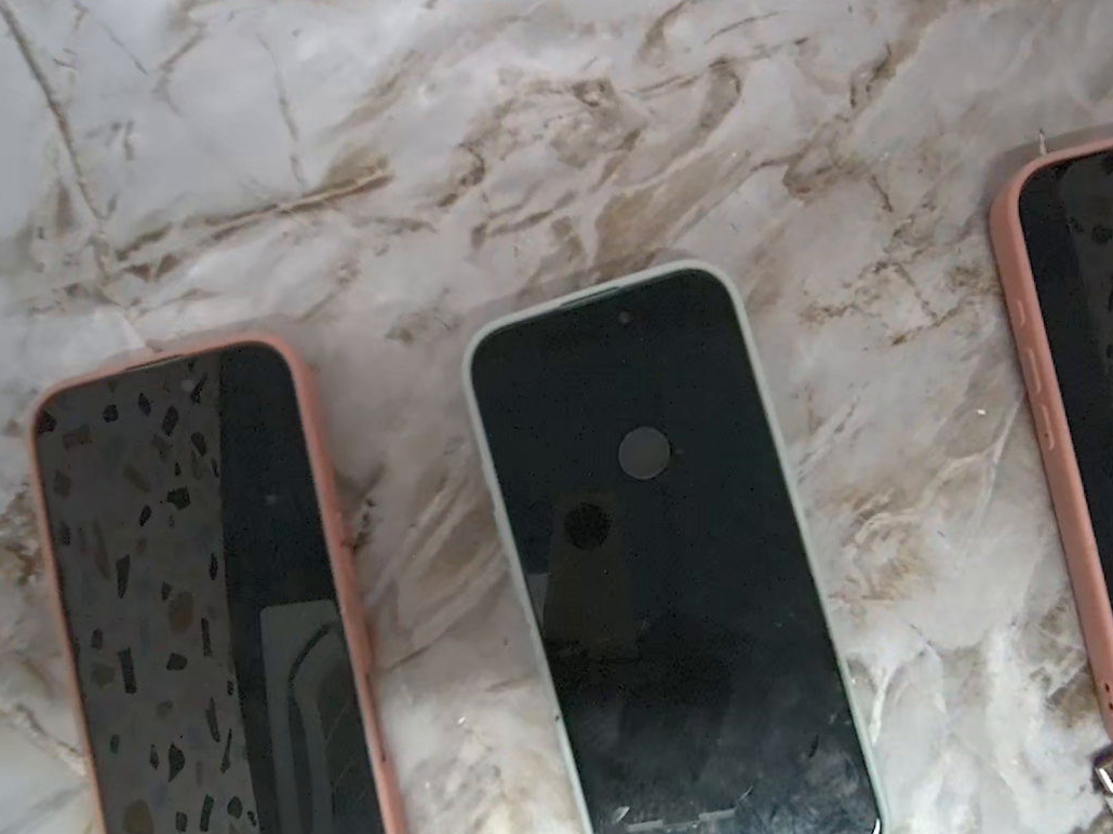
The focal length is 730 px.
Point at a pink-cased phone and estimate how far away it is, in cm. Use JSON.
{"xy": [1009, 249], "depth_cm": 18.6}
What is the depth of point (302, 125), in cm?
19.9
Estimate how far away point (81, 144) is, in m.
0.20
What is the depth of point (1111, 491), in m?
0.18
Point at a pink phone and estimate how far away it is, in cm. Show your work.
Position in the image: (210, 617)
Endpoints: (77, 693), (367, 636)
Size in pixels = √((367 - 77)² + (693 - 636)²) = 296 px
Real size ≈ 7.3 cm
Distance from the camera = focal length × real size / size in pixels = 730 × 7.3 / 296 = 18.0 cm
